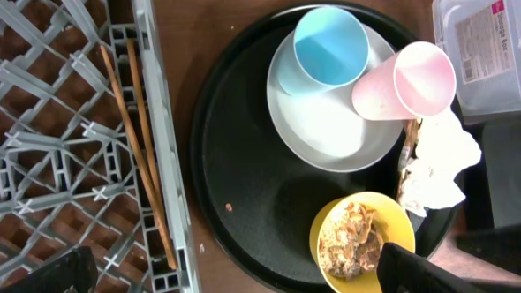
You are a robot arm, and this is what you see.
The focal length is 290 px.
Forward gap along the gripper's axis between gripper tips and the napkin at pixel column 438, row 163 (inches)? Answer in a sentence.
The napkin at pixel column 438, row 163 lies ahead of the gripper tips, along the gripper axis, by 8.8 inches.

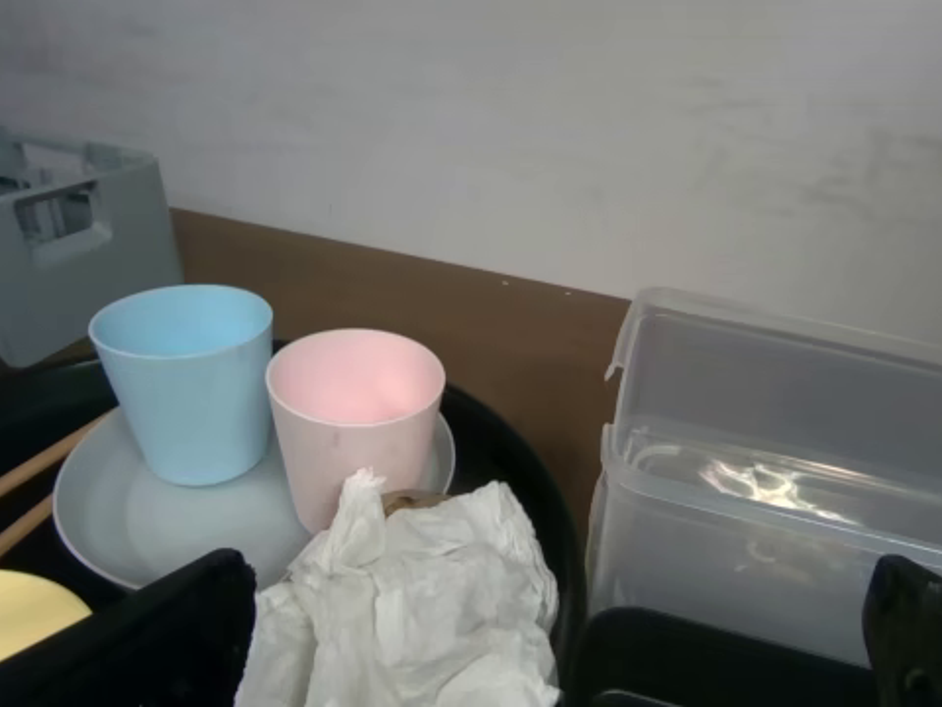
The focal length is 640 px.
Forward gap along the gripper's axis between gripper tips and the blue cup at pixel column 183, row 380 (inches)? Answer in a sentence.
The blue cup at pixel column 183, row 380 lies ahead of the gripper tips, along the gripper axis, by 7.4 inches.

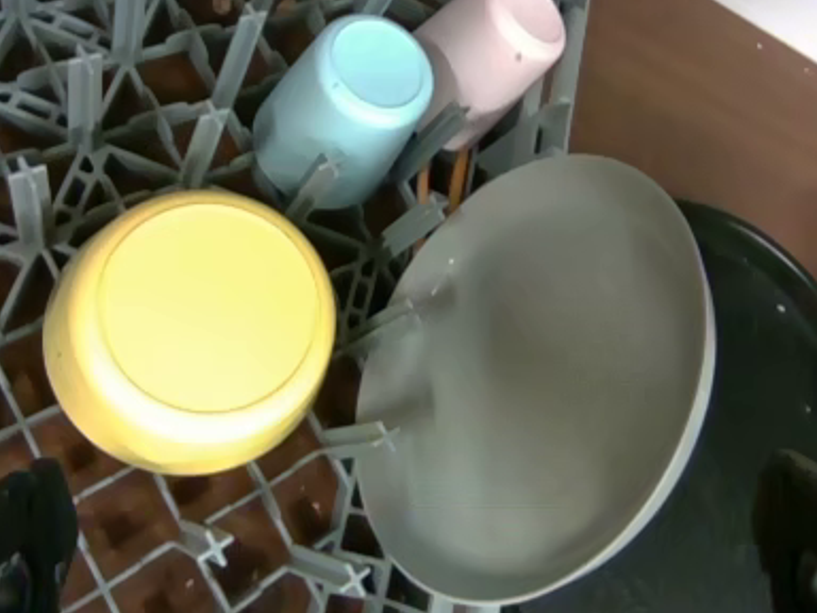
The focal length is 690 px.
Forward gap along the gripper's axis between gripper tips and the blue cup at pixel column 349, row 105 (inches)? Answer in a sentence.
The blue cup at pixel column 349, row 105 lies ahead of the gripper tips, along the gripper axis, by 8.8 inches.

